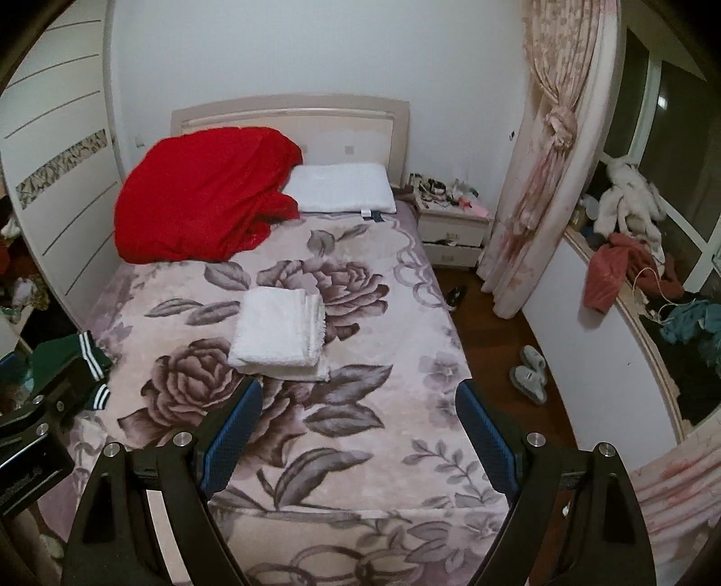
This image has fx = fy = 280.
> the nightstand seen at <453, 226> or point <534, 204> nearer to camera
point <534, 204>
> What distance is there between the nightstand seen at <453, 226> and point <321, 123> in centimeters? Round it. Digits only.
107
> Point <321, 123> is how far from the camera in centimeters? Round it. Digits only.
138
